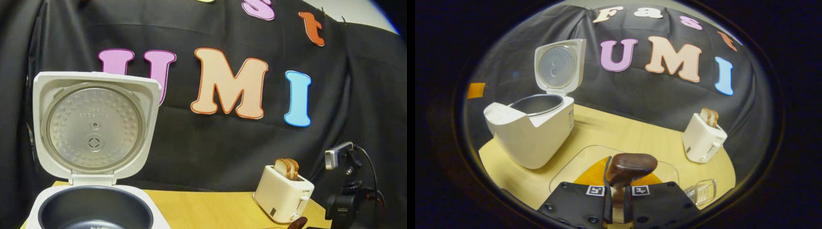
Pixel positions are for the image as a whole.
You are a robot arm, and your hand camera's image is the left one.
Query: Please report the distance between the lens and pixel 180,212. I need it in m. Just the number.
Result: 0.542
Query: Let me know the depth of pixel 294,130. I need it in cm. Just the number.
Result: 87.6
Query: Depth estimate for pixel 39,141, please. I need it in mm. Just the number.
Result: 258
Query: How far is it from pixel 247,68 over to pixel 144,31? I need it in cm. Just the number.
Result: 43.1
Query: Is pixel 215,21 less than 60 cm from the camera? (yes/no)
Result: no
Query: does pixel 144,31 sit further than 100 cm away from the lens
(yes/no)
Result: no
